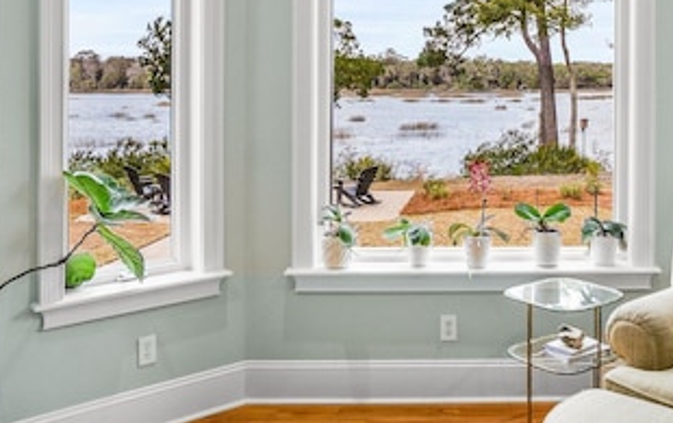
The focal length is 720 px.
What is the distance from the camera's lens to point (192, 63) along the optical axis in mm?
3126

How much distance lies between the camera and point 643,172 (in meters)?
2.92

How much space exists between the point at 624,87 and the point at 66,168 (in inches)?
90.7

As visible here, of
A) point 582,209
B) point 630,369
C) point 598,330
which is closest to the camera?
point 630,369

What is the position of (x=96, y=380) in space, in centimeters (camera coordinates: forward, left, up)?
(304, 89, -63)

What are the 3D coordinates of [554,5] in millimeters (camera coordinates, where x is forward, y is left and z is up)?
(3073, -987, 935)

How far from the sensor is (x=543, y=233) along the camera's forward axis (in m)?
3.09

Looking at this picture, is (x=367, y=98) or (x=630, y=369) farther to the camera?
(x=367, y=98)

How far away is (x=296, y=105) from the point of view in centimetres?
314

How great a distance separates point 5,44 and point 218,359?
1.50 m

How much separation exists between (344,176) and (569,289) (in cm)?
114

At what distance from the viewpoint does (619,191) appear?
3.09m

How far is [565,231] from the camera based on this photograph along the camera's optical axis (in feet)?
10.5

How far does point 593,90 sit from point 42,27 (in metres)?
2.25

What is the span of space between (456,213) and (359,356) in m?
0.76

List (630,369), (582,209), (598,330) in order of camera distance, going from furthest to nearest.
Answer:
(582,209) → (598,330) → (630,369)

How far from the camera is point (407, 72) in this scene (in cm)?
324

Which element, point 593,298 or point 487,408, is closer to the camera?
point 593,298

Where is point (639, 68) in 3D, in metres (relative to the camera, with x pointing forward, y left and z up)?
(2.86, -1.29, 0.61)

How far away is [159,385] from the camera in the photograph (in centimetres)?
318

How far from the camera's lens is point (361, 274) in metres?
3.18

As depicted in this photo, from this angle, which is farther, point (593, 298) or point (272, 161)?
point (272, 161)

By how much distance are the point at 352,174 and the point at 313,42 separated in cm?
62
